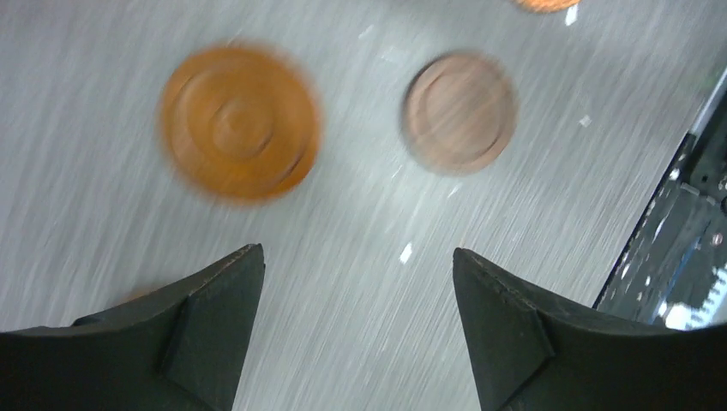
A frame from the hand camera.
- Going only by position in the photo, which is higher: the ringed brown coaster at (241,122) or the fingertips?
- In the photo, the ringed brown coaster at (241,122) appears higher than the fingertips.
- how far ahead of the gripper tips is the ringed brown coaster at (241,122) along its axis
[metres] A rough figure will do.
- That'd be 0.13 m.
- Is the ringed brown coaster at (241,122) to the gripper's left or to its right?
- left
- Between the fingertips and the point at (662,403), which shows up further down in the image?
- The point at (662,403) is further down in the image.
